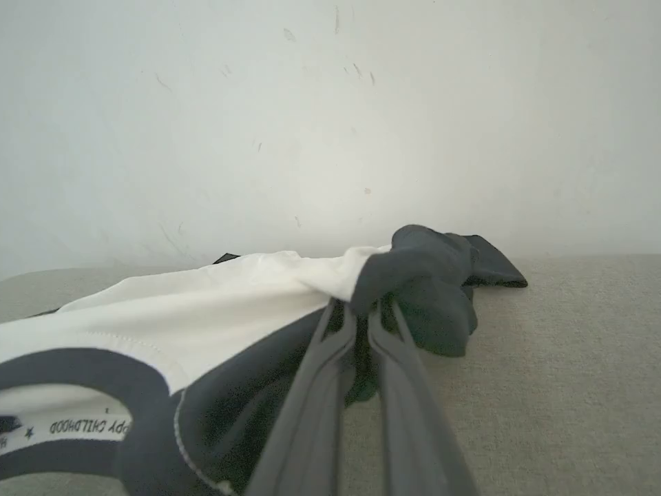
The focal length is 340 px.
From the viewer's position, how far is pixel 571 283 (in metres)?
0.311

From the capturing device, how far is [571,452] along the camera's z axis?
0.181 m

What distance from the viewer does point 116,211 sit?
25.48 inches

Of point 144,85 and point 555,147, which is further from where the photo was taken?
point 144,85

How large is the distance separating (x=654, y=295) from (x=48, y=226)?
969 mm

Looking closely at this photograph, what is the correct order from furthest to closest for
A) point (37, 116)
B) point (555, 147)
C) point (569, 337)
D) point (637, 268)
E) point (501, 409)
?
point (37, 116) → point (555, 147) → point (637, 268) → point (569, 337) → point (501, 409)

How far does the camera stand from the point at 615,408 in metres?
0.197

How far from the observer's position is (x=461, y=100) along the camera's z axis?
1.332 ft

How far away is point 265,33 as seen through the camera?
1.386 feet

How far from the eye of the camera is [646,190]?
0.404 metres

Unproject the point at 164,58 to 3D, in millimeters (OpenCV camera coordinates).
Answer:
(-223, -255, 471)

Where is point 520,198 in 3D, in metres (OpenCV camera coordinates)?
(0.267, -0.070, 0.453)

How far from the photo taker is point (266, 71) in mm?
448

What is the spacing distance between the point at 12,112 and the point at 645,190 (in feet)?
3.190

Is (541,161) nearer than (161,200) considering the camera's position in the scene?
Yes

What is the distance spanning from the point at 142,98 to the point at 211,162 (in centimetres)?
12.6

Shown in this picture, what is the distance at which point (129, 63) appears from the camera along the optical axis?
487 millimetres

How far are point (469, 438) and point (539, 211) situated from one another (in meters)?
0.374

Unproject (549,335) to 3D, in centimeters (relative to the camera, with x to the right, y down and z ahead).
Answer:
(17.7, 7.1, 25.7)

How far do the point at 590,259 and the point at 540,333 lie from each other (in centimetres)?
15.7

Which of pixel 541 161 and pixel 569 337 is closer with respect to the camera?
pixel 569 337

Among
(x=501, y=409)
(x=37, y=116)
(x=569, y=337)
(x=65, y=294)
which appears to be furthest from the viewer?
(x=37, y=116)

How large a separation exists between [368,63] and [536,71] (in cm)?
19.9
